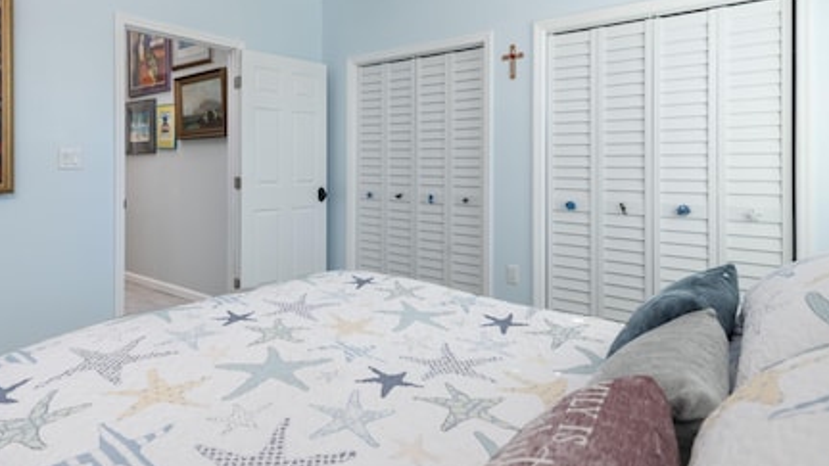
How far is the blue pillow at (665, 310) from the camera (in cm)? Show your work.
Opposite edges: (611, 343), (737, 327)
Real span ≈ 29.0 cm
Apparent span = √((737 − 611)² + (343 − 327)²) = 127 px
Focal length ≈ 490 px
Depth = focal length × real span ÷ apparent span = 490 × 29.0 ÷ 127 = 111.9 cm
